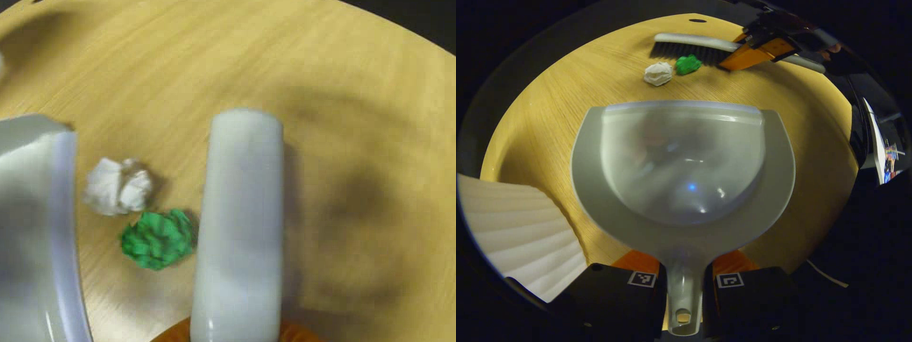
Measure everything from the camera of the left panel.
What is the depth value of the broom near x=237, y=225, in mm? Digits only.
103

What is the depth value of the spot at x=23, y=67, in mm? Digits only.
243

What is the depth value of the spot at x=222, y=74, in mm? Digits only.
198

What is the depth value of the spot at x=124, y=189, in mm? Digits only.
161

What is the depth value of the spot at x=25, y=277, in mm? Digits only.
149

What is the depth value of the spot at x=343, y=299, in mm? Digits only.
135

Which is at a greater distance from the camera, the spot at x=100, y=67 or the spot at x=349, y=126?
spot at x=100, y=67

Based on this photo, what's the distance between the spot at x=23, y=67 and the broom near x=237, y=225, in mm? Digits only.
312

